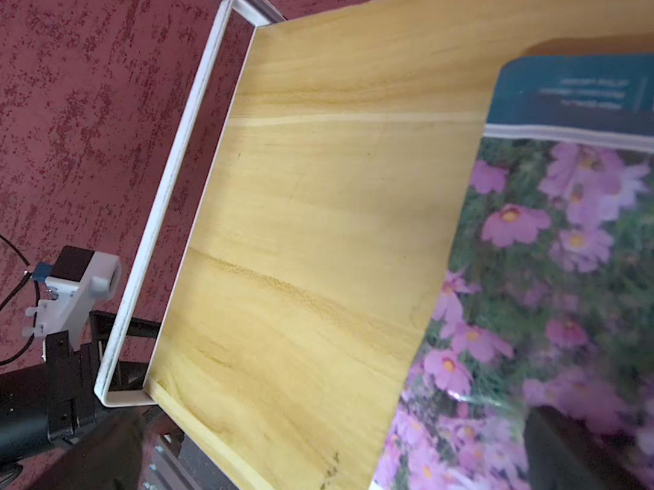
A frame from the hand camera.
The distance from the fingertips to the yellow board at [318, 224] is 8 cm.
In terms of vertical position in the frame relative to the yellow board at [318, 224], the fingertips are further down.
